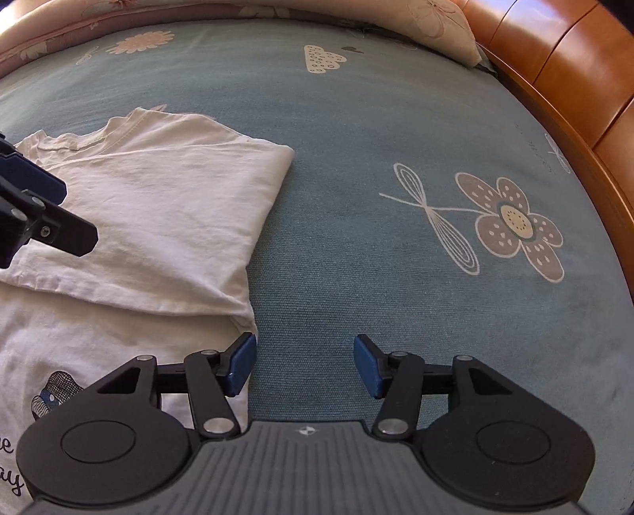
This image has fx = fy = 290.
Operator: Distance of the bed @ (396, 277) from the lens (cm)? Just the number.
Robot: 20.3
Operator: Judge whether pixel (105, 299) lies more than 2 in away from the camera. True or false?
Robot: True.
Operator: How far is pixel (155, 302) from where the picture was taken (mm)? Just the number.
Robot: 162
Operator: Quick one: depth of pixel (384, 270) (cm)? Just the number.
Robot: 20.4
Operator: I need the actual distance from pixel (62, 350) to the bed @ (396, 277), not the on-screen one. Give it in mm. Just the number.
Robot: 237
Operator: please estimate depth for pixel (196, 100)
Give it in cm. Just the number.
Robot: 27.9
